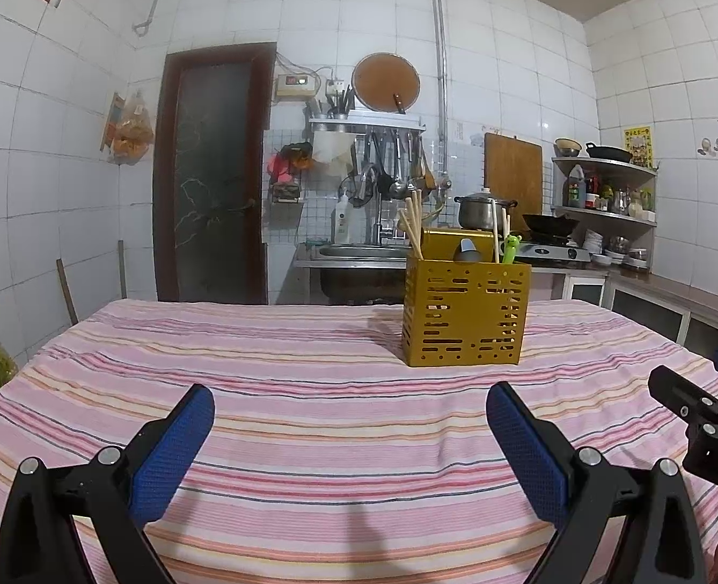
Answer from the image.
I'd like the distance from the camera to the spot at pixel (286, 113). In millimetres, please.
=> 1503 mm
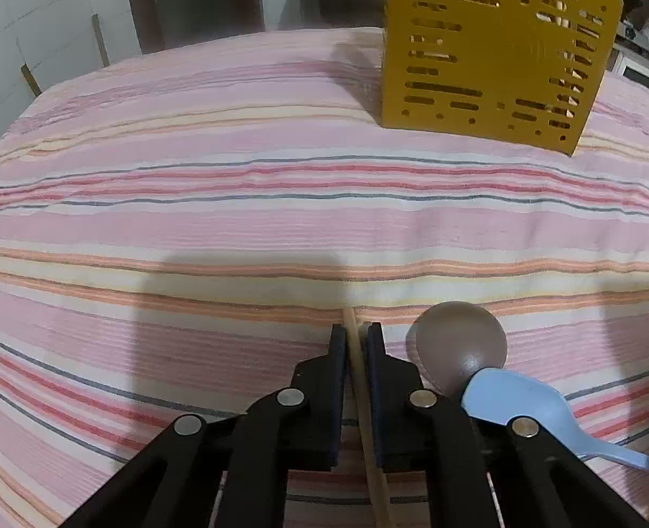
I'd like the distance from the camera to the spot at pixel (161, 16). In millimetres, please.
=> 1114 mm
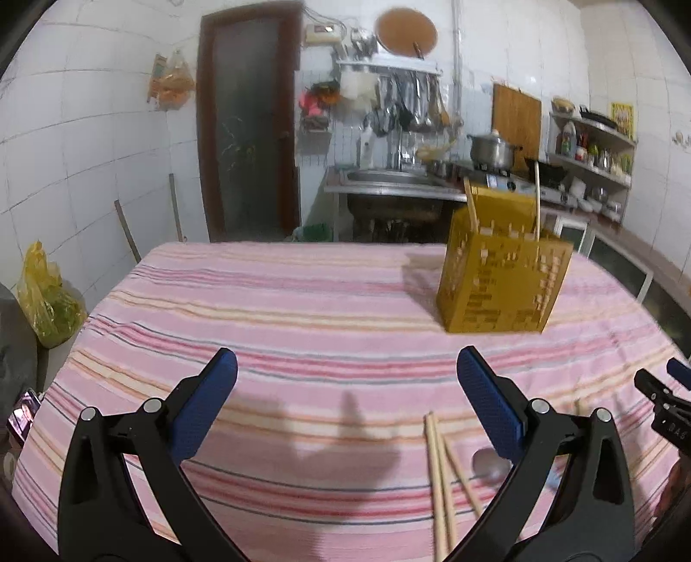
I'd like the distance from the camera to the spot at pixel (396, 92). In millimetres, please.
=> 1201 mm
